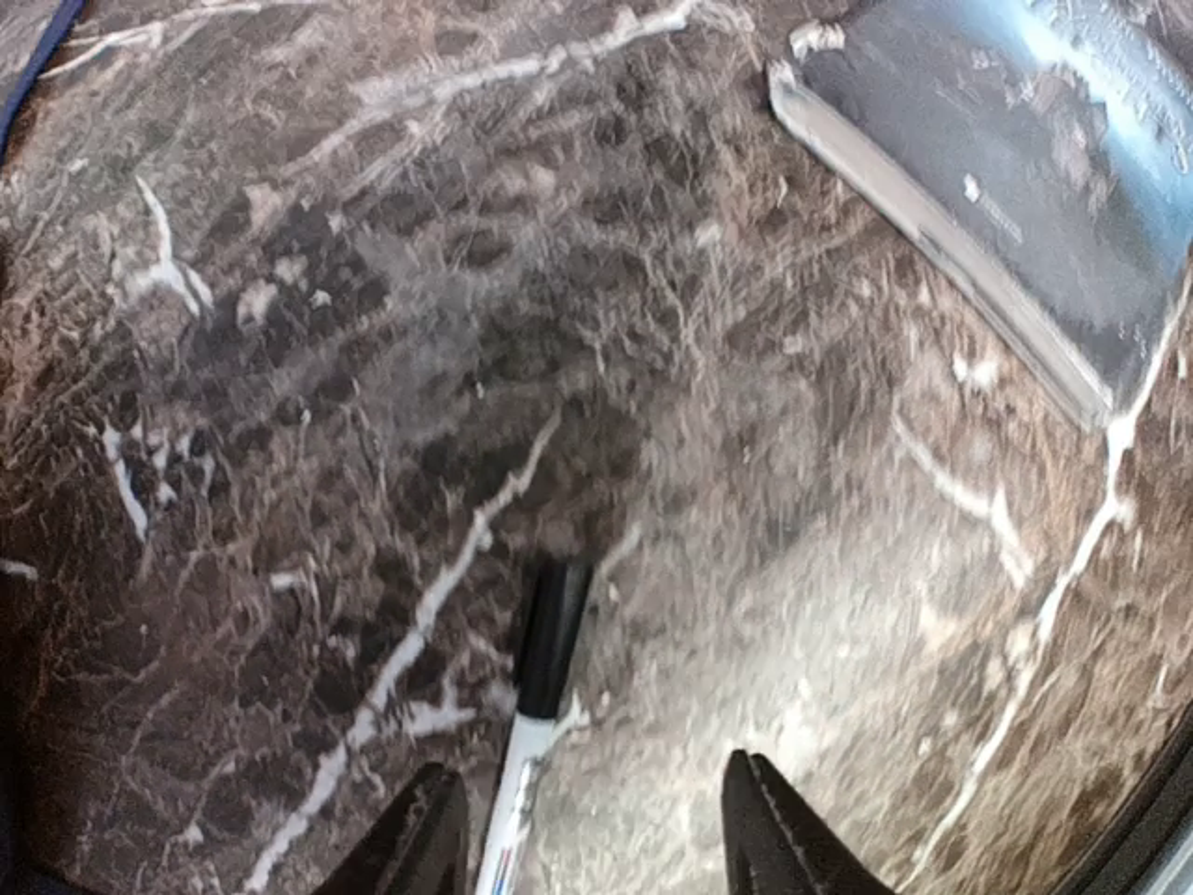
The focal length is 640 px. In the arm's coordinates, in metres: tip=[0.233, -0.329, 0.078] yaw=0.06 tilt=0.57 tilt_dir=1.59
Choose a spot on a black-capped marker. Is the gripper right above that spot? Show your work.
Black-capped marker: at (550, 644)
Where the gripper would land: (587, 696)
Error right in the picture ≈ -0.009 m
Error up in the picture ≈ 0.015 m
Picture right, in the arm's axes = (cos(yaw), sin(yaw)) = (cos(0.06), sin(0.06)) = (0.998, 0.060)
Picture up, in the arm's axes = (-sin(yaw), cos(yaw)) = (-0.060, 0.998)
Move = error right × picture right + error up × picture up = -0.009 × (0.998, 0.060) + 0.015 × (-0.060, 0.998) = (-0.010, 0.014) m
Target = tip + move = (0.233, -0.329) + (-0.010, 0.014) = (0.223, -0.315) m
Length of the move = √((-0.010)² + 0.014²) = 0.017 m
Lined up (within 0.02 m)? 0.017 < 0.02, so yes
